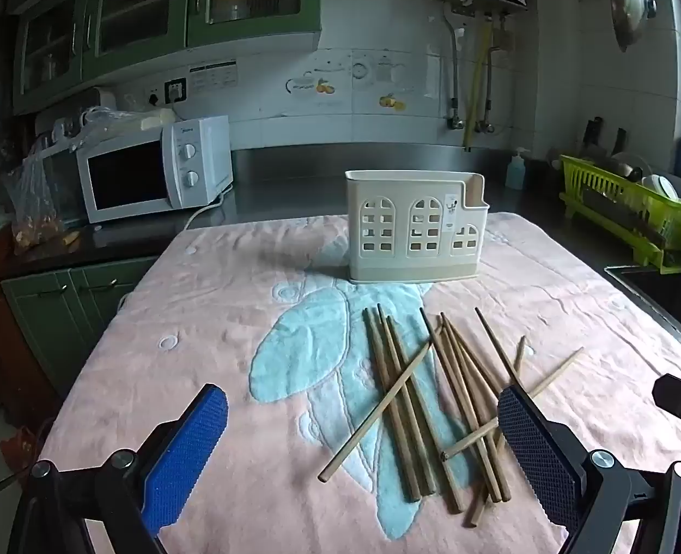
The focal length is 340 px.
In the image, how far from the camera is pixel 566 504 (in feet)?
0.169

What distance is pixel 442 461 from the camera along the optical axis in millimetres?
221

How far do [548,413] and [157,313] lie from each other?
46.9 centimetres

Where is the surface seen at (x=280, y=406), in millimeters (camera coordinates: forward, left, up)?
(276, 53, -112)

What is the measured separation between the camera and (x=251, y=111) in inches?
42.26

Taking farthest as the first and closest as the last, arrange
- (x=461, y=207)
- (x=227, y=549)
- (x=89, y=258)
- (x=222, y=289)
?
(x=89, y=258) → (x=222, y=289) → (x=461, y=207) → (x=227, y=549)

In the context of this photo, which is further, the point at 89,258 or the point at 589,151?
the point at 589,151

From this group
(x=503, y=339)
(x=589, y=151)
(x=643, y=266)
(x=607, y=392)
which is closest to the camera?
(x=607, y=392)

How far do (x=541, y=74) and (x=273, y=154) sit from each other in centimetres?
104.8

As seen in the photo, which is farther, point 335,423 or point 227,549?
point 335,423

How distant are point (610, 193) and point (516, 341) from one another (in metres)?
0.633

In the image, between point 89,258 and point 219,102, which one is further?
point 219,102

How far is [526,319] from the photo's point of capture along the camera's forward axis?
1.232ft

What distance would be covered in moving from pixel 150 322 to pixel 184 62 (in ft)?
3.246

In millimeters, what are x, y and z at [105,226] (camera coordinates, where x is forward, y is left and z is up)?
(831, 716, 160)

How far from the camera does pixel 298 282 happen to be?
468 mm

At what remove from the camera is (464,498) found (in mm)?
190

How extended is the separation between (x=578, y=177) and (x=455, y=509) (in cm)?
93.3

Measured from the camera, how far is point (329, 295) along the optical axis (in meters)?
0.436

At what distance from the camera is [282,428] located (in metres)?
0.255

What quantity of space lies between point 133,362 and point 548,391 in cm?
44.1

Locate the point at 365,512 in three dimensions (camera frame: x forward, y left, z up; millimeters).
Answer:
(188, -15, -160)

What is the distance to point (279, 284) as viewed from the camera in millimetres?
462
